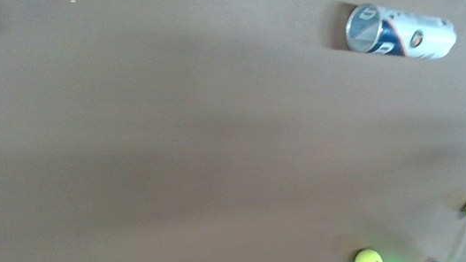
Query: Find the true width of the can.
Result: 7.0 cm
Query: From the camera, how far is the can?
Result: 54.0 cm
